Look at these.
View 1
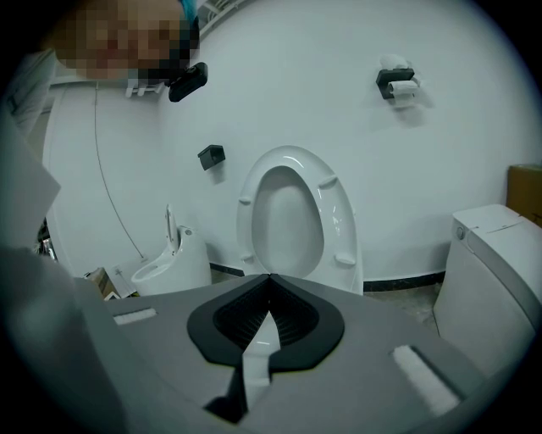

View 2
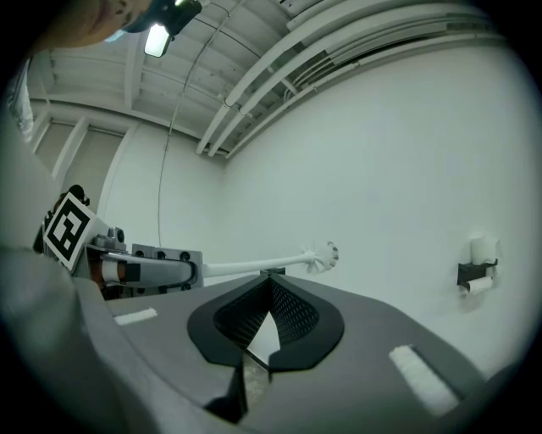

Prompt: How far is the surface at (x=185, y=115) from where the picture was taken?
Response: 130.0 centimetres

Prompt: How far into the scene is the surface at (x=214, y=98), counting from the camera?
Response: 116.3 centimetres

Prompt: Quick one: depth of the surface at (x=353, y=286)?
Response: 53.7 centimetres

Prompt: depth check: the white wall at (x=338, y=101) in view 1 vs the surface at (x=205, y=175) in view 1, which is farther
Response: The surface at (x=205, y=175) in view 1

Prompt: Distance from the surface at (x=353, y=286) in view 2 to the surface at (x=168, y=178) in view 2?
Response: 206.8 centimetres

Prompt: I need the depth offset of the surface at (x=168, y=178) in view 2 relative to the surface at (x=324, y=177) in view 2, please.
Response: 59.0 centimetres

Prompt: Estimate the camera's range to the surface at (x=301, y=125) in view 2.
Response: 93.6 centimetres

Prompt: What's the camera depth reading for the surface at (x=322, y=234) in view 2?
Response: 70.9 centimetres

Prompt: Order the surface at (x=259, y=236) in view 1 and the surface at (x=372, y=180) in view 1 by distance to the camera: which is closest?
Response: The surface at (x=259, y=236) in view 1

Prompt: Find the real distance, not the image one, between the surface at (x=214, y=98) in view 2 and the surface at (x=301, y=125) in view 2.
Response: 116.9 centimetres

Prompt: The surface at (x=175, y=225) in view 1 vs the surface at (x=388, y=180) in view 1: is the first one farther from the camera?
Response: Yes

